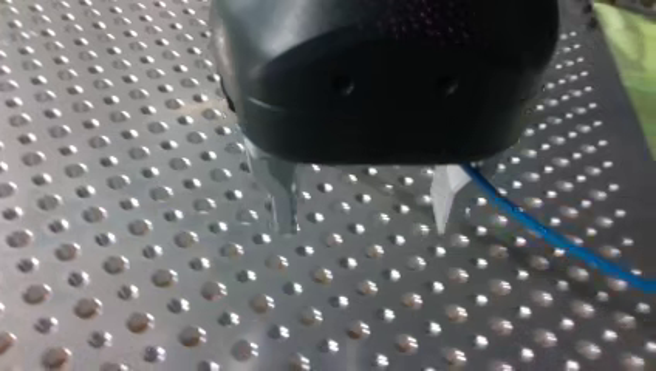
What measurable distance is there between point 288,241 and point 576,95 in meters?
0.24

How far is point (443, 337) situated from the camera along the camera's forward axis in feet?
0.64

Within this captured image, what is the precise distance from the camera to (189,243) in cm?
20.1

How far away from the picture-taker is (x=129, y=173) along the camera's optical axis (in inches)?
8.61

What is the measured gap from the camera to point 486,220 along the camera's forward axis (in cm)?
24.1

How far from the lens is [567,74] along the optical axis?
34.6 centimetres

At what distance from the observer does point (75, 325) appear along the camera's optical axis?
0.17 metres

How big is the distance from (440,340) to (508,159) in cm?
12.7

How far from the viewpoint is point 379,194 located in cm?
23.9

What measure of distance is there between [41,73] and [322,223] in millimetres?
172

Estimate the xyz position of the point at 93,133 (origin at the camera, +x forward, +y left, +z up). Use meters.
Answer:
(0.230, 0.117, 0.032)

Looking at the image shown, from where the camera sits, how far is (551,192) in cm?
26.3

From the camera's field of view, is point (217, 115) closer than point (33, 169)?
No

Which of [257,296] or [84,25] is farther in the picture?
[84,25]

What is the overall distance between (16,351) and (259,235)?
97 mm

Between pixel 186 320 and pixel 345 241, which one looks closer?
pixel 186 320

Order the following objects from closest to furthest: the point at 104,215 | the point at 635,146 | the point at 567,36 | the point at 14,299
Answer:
the point at 14,299
the point at 104,215
the point at 635,146
the point at 567,36

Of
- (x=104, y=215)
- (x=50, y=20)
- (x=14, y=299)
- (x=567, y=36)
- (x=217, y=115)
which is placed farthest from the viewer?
(x=567, y=36)

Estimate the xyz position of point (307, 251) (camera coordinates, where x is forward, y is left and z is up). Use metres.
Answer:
(0.211, 0.012, -0.023)

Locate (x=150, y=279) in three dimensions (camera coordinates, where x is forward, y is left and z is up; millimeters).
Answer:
(188, 73, -31)

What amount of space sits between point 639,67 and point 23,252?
1.407 feet

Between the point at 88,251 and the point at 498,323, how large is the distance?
0.570ft

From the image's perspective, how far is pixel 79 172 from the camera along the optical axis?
21.7cm
